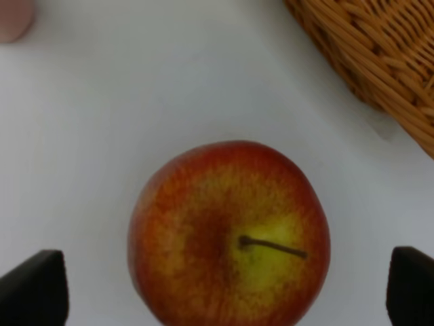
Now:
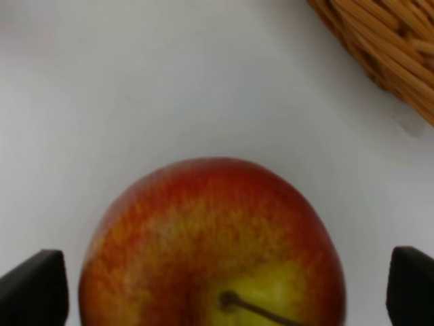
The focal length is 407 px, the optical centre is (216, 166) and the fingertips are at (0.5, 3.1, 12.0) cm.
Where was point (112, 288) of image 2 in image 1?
[165, 224]
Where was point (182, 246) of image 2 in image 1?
[216, 197]
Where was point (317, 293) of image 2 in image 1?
[310, 236]
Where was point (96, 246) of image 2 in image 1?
[150, 198]
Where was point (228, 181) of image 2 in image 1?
[249, 154]
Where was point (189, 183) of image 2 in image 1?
[221, 154]
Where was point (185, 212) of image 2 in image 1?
[219, 173]
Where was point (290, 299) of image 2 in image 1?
[290, 240]
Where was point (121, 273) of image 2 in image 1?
[172, 214]
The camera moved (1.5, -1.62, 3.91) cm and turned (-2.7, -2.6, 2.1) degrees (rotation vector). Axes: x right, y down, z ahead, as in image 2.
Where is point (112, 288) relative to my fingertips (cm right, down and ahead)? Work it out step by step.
In image 1: (165, 224)
Lens distortion: small
With the camera's turn undone = (165, 224) rotated by (2.7, 2.6, -2.1) degrees = (186, 206)
Parallax in y = 206 - 288 = -82 px
Pixels from centre = 206 - 166 = 40 px
Depth = (focal length × move down - pixels from centre × move ahead) / parallax = (407 × (-1.62) - 40 × 3.91) / (-82) = (-659.34 - 156.4) / (-82) = -815.74 / (-82) = 9.9 cm
Right of the camera = (x - centre x) × depth / focal length = (112 - 216) × 9.9 / 407 = -2.5 cm
Down from the camera = (y - centre y) × depth / focal length = (288 - 166) × 9.9 / 407 = 3.0 cm
Offset = (right, down, depth) - fingertips = (-2.5, 3.0, 9.9) - (0.5, 3.1, 12.0) = (-3.0, -0.1, -2.1) cm
Is that point where the fingertips would close? maybe
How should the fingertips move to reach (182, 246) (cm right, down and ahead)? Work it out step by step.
In image 1: (216, 197)
Lens distortion: small
With the camera's turn undone = (216, 197) rotated by (2.7, 2.6, -2.1) degrees = (235, 177)
Parallax in y = 177 - 246 = -69 px
Pixels from centre = 177 - 166 = 11 px
Depth = (focal length × move down - pixels from centre × move ahead) / parallax = (407 × (-1.62) - 11 × 3.91) / (-69) = (-659.34 - 43.01) / (-69) = -702.35 / (-69) = 10.2 cm
Right of the camera = (x - centre x) × depth / focal length = (182 - 216) × 10.2 / 407 = -0.9 cm
Down from the camera = (y - centre y) × depth / focal length = (246 - 166) × 10.2 / 407 = 2.0 cm
Offset = (right, down, depth) - fingertips = (-0.9, 2.0, 10.2) - (0.5, 3.1, 12.0) = (-1.4, -1.1, -1.8) cm
Is that point where the fingertips would close? maybe
